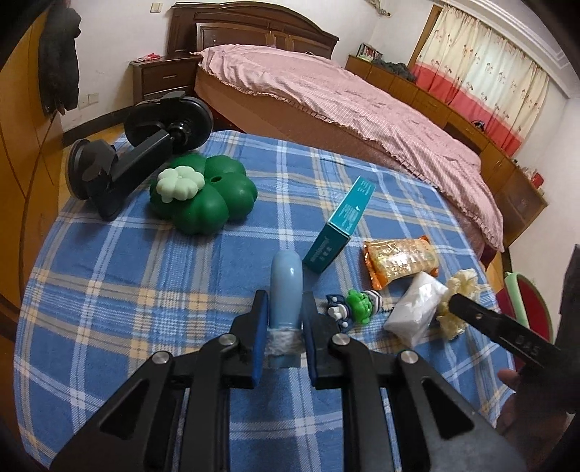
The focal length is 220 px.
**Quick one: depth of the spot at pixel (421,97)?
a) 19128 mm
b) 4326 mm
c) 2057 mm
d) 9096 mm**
c)

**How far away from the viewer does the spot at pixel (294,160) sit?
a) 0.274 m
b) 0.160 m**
a)

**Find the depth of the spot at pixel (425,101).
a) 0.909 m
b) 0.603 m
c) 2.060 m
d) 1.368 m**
c)

